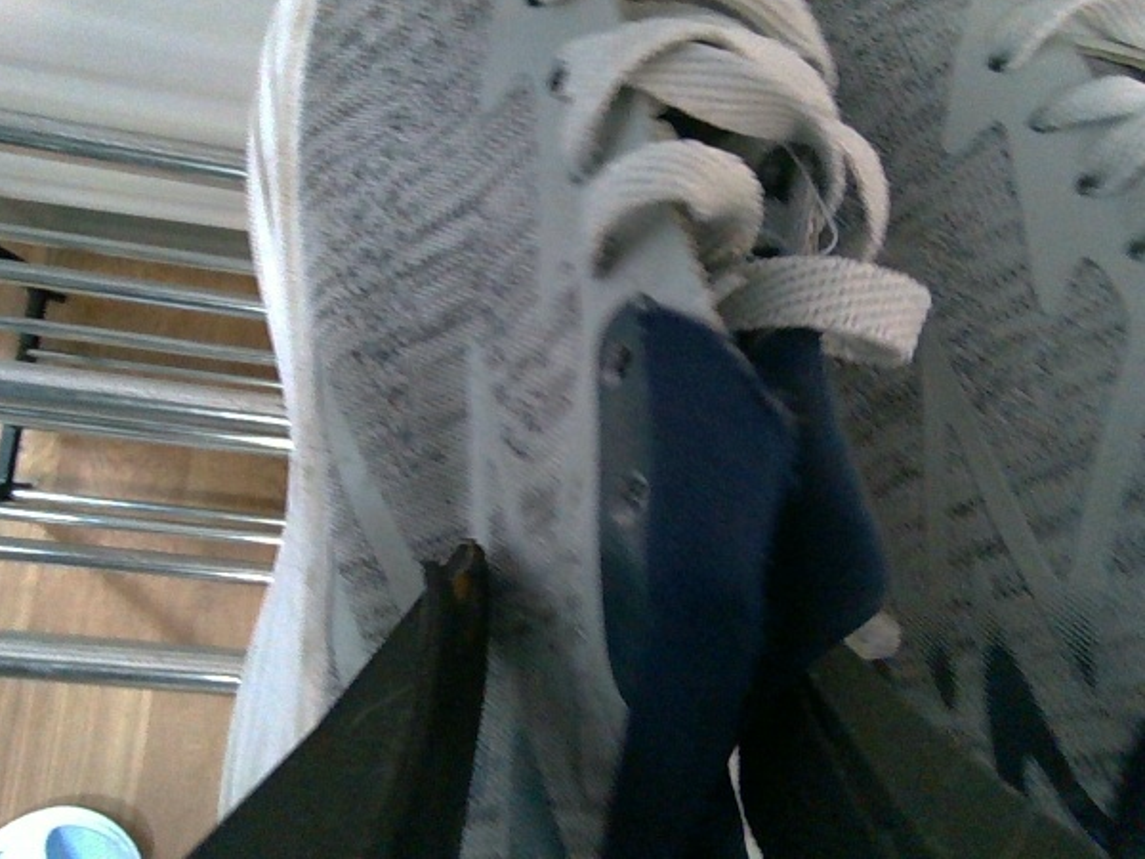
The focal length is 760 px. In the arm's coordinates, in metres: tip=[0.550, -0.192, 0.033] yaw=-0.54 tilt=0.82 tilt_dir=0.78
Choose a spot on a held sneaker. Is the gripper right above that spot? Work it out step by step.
Held sneaker: at (420, 287)
Where the gripper would land: (600, 572)
Offset right in the image ≈ -0.025 m
Offset up in the image ≈ 0.038 m
Image right, in the arm's axes = (cos(yaw), sin(yaw)) = (cos(-0.54), sin(-0.54)) = (0.858, -0.514)
Image up, in the arm's axes = (-sin(yaw), cos(yaw)) = (0.514, 0.858)
Move = offset right · image right + offset up · image up = -0.025 · (0.858, -0.514) + 0.038 · (0.514, 0.858) = (-0.002, 0.045) m
New position = tip + move = (0.550, -0.192) + (-0.002, 0.045) = (0.548, -0.147) m
Length of the move = √((-0.002)² + 0.045²) = 0.045 m
Lined up (within 0.02 m)? 0.045 ≥ 0.02, so no
